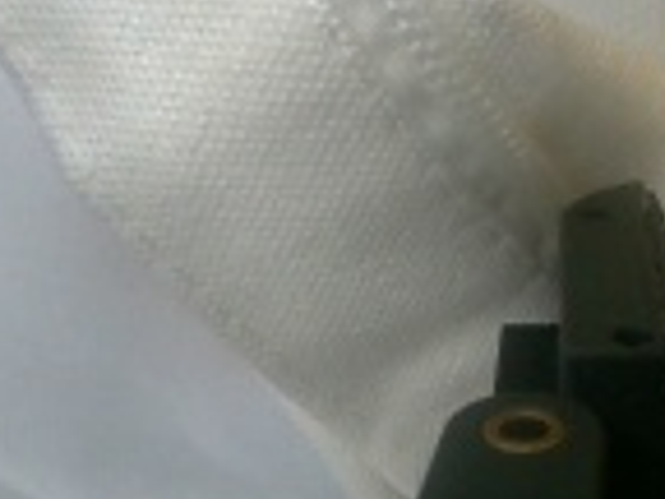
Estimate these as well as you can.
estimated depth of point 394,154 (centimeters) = 9.2
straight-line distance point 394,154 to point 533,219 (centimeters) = 1.4
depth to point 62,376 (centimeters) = 13.2
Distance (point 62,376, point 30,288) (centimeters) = 1.5
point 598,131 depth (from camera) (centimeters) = 9.0
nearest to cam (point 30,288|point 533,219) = point 533,219
